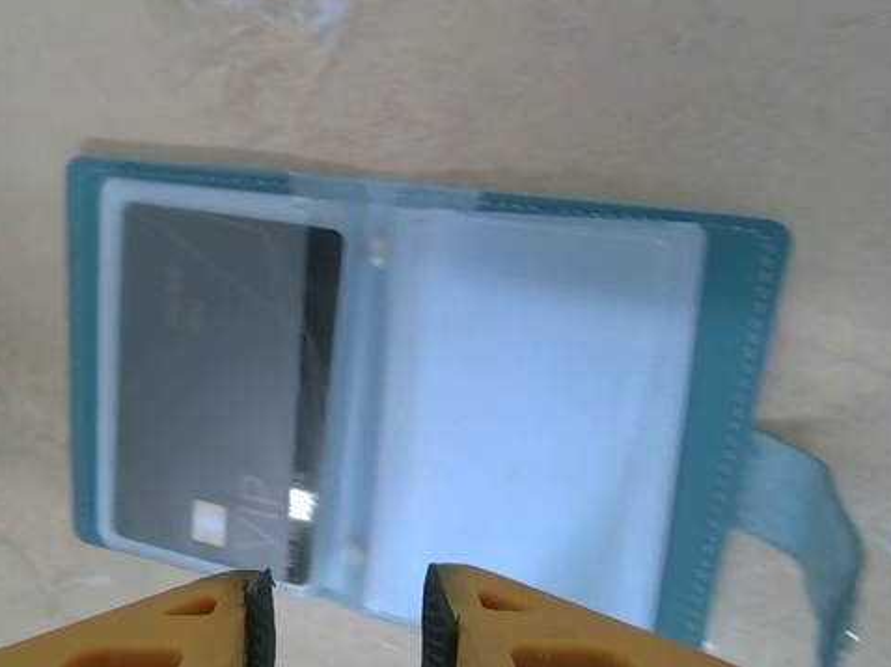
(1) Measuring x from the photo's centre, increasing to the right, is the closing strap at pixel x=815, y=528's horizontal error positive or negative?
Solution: Positive
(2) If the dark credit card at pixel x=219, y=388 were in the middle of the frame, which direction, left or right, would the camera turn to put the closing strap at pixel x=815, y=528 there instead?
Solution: Right
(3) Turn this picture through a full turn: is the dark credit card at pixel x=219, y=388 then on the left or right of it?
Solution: Left
